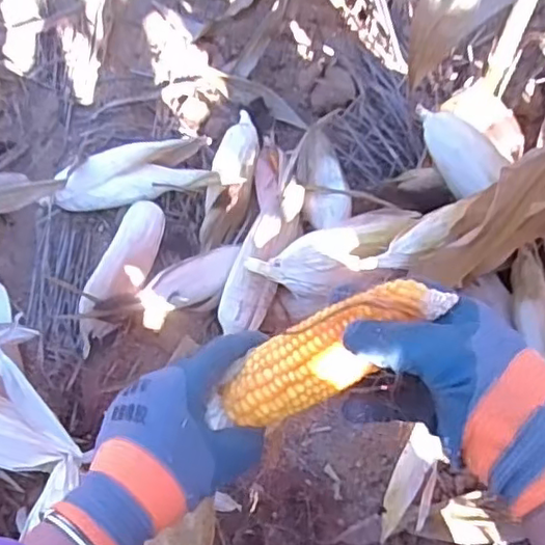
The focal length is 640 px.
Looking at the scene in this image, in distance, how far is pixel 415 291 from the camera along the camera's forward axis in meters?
0.363

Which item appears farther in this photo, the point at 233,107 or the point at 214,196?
the point at 233,107

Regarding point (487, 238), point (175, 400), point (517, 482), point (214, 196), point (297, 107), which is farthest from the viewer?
point (297, 107)

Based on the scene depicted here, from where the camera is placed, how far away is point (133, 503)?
339 millimetres

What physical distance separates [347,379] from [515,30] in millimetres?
628

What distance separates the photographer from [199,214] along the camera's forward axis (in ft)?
2.963

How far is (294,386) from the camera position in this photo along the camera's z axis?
368 mm

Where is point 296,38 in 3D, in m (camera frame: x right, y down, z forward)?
(0.038, -0.381, 1.049)

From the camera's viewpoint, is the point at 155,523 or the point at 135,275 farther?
the point at 135,275

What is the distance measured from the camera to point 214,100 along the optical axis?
102.2 cm

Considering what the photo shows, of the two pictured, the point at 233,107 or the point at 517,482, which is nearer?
the point at 517,482

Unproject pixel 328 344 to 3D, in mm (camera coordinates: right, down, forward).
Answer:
(31, 41, 361)

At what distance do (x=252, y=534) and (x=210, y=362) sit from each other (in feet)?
1.330

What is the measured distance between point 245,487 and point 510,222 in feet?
1.345

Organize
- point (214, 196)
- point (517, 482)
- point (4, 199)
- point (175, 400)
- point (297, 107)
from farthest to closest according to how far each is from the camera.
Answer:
point (297, 107)
point (214, 196)
point (4, 199)
point (175, 400)
point (517, 482)

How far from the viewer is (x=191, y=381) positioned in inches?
14.51

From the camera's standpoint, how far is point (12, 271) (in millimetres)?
869

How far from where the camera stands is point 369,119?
0.929 m

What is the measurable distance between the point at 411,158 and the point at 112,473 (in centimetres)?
69.0

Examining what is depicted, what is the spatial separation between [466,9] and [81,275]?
1.820 ft

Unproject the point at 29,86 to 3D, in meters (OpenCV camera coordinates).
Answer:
(-0.385, -0.295, 0.991)

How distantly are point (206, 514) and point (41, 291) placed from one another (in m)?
0.461

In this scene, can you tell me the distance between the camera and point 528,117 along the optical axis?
0.945 meters
